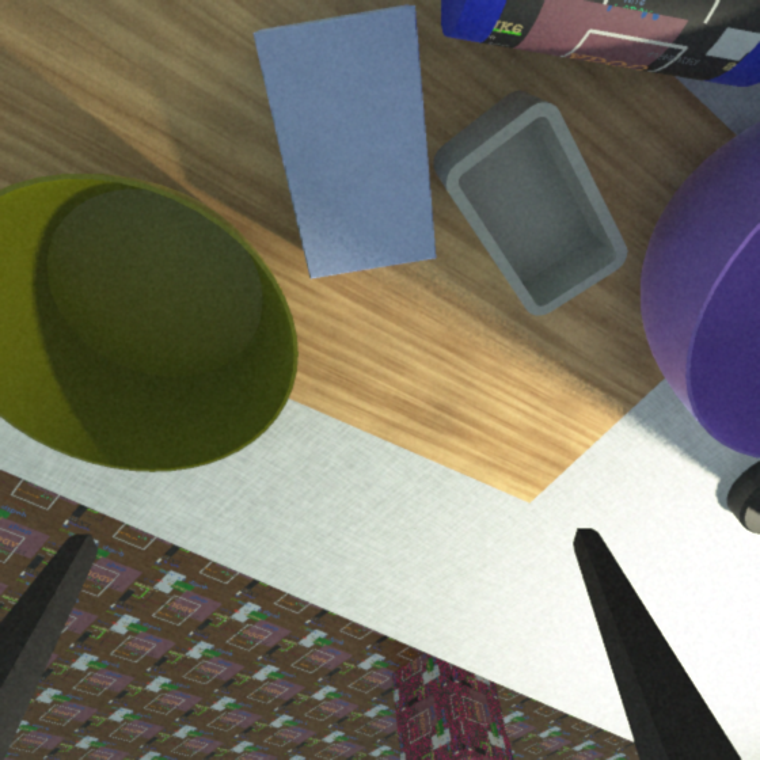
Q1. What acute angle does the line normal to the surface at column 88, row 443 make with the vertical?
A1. 74 deg.

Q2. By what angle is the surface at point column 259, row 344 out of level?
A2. 68 deg.

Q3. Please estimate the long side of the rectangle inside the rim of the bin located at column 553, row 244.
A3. 9.2 centimeters.

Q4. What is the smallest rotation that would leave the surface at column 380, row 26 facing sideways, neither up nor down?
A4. 90 deg.

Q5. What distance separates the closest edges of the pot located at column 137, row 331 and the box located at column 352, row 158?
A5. 1.9 centimeters.

